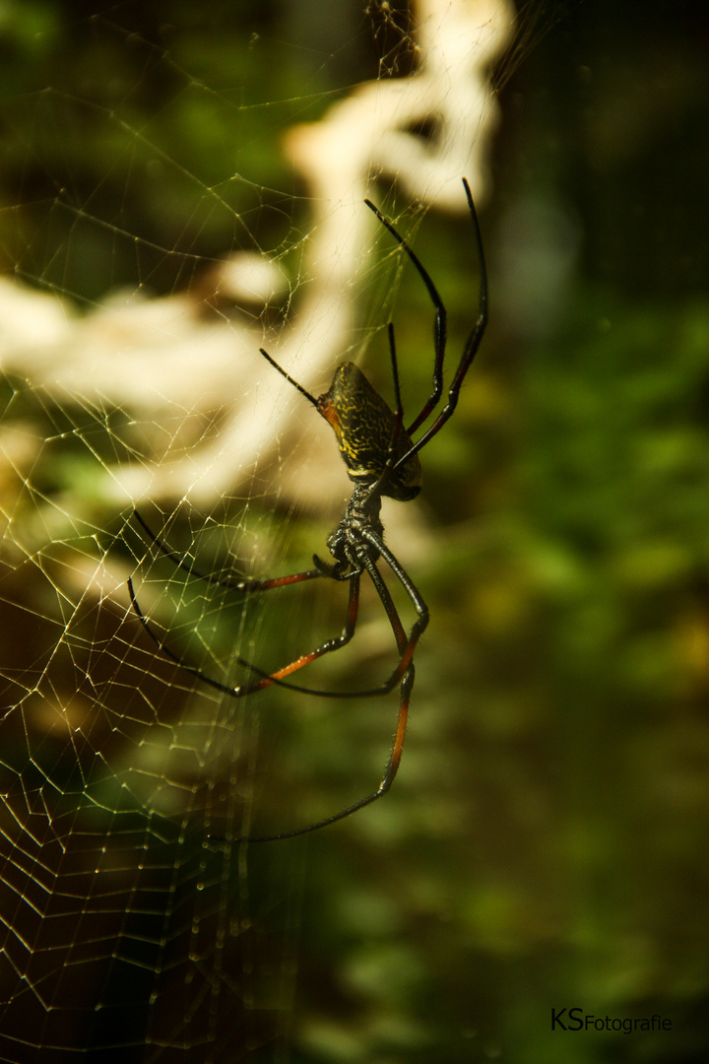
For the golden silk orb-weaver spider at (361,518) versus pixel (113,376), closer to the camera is pixel (113,376).
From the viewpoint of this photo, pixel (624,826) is 15.6 cm away.
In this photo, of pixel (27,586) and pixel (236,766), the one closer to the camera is pixel (27,586).
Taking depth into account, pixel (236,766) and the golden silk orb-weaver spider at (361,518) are 7.0 cm apart.
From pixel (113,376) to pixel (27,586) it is 3.1 cm.
